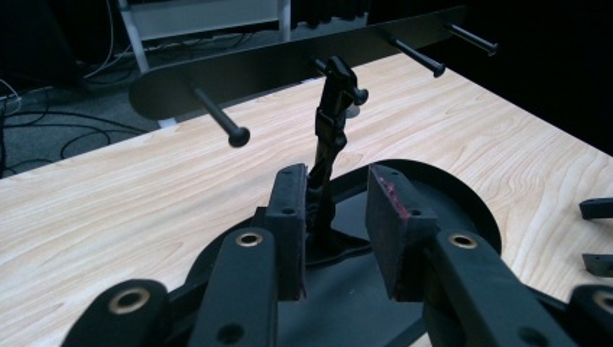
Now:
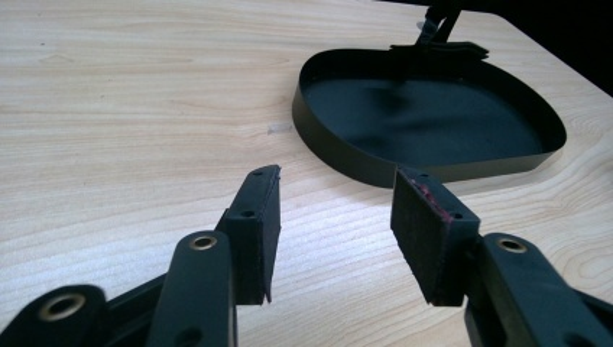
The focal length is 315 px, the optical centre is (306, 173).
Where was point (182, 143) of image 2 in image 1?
out of view
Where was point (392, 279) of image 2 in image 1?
out of view
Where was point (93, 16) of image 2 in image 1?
out of view
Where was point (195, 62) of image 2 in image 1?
[68, 305]
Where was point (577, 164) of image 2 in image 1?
[525, 249]
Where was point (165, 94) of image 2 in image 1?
out of view
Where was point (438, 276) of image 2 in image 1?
on the gripper
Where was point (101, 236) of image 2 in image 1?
out of view
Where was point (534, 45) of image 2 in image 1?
[455, 78]
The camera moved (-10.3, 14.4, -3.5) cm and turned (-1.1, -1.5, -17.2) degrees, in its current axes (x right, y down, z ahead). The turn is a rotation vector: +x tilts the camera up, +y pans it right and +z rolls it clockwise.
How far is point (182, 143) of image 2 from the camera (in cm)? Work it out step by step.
In image 1: out of view, so can't triangulate
Estimated depth ≈ 22.8 cm
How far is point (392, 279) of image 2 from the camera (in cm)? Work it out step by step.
In image 1: out of view, so can't triangulate
Estimated depth ≈ 20.1 cm
